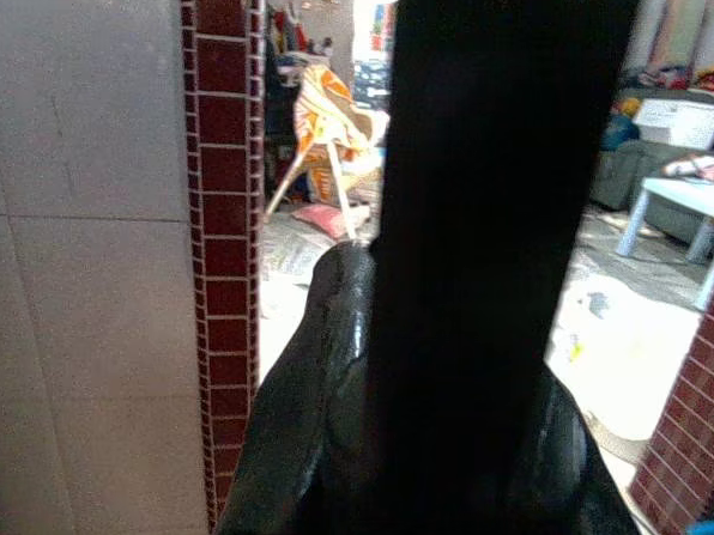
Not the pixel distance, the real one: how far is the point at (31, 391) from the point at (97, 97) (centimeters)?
approximately 37.3 centimeters
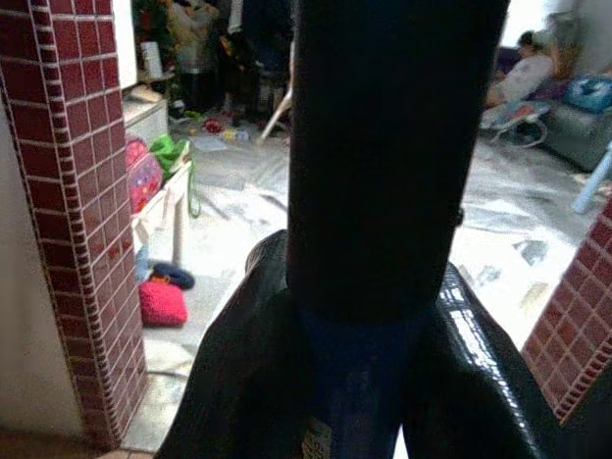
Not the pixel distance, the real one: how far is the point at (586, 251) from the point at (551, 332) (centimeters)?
approximately 18.4 centimeters
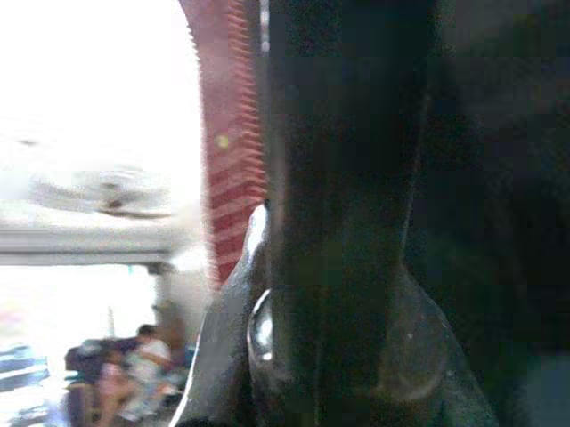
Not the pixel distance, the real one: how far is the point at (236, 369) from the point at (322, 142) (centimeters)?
approximately 4.2 centimeters
